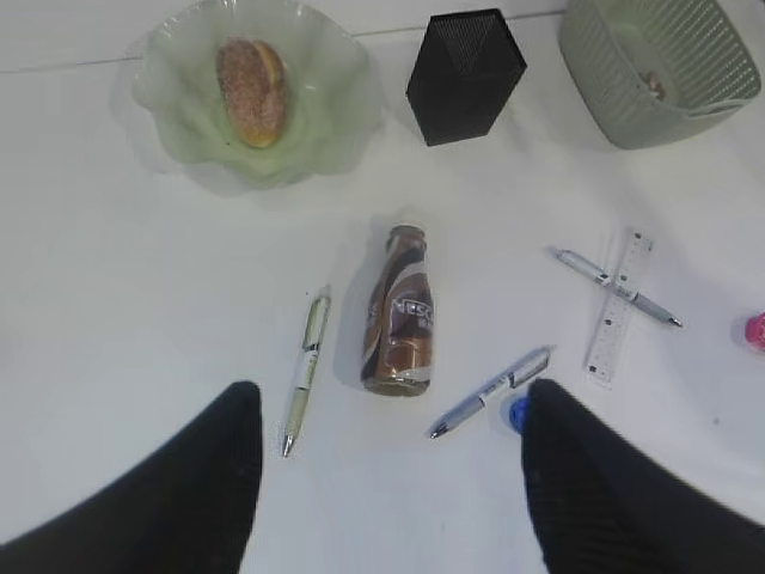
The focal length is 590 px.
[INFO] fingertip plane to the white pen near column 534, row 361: 368 millimeters
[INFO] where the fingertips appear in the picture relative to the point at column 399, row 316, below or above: Below
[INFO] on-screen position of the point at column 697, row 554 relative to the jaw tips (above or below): Below
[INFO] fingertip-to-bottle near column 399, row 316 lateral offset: Right by 9 millimeters
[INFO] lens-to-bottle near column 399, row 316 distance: 475 millimeters
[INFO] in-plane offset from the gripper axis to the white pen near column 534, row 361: Right by 133 millimeters, down by 199 millimeters
